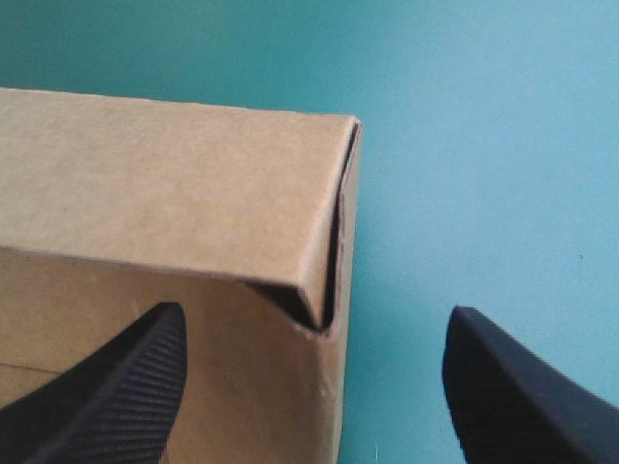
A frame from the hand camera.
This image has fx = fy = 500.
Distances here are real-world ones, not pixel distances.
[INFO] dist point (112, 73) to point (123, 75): 0.008 m.
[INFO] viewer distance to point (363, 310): 0.296 m.
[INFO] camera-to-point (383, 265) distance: 0.298 m.
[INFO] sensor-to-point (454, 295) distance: 0.292 m.
